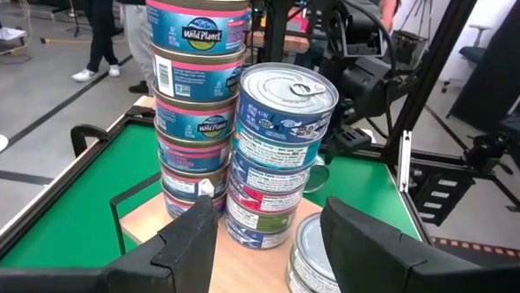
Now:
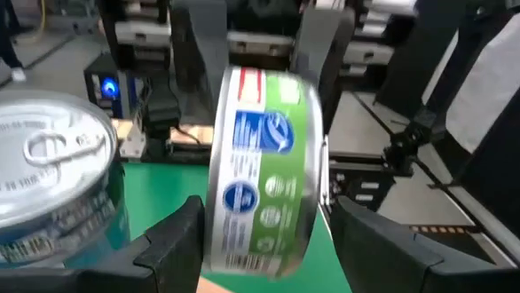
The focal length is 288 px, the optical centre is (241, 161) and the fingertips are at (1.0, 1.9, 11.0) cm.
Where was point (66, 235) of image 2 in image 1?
[317, 130]
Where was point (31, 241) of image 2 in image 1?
[309, 127]
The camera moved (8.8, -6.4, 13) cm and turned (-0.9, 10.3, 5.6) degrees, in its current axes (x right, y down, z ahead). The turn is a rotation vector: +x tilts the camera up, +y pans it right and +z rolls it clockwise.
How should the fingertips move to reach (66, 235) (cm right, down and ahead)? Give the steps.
Same point in image 1: (317, 130)
Lens distortion: small
With the camera's turn undone = (317, 130) rotated by (0.9, -10.3, -5.6) degrees = (260, 122)
Shift in x = 260 - 66 = 194 px
Pixels from centre = 260 - 241 = 19 px
Depth = (focal length * move right - pixels from centre * move ahead) / shift = (288 * 8.8 - 19 * 13) / 194 = (2534.4 - 247) / 194 = 2287.4 / 194 = 11.8 cm
Right of the camera = (x - centre x) * depth / focal length = (66 - 241) * 11.8 / 288 = -7.2 cm
Down from the camera = (y - centre y) * depth / focal length = (235 - 161) * 11.8 / 288 = 3.0 cm
Offset = (right, down, depth) - fingertips = (-7.2, 3.0, 11.8) - (1.0, 1.9, 11.0) = (-8.2, 1.1, 0.8) cm
If I closed now, would that point be between the fingertips? no
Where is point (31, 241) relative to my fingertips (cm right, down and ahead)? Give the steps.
Same point in image 1: (309, 127)
Lens distortion: small
With the camera's turn undone = (309, 127) rotated by (0.9, -10.3, -5.6) degrees = (252, 119)
Shift in x = 252 - 31 = 221 px
Pixels from centre = 252 - 241 = 11 px
Depth = (focal length * move right - pixels from centre * move ahead) / shift = (288 * 8.8 - 11 * 13) / 221 = (2534.4 - 143) / 221 = 2391.4 / 221 = 10.8 cm
Right of the camera = (x - centre x) * depth / focal length = (31 - 241) * 10.8 / 288 = -7.9 cm
Down from the camera = (y - centre y) * depth / focal length = (241 - 161) * 10.8 / 288 = 3.0 cm
Offset = (right, down, depth) - fingertips = (-7.9, 3.0, 10.8) - (1.0, 1.9, 11.0) = (-8.9, 1.1, -0.2) cm
If I closed now, would that point be between the fingertips? no
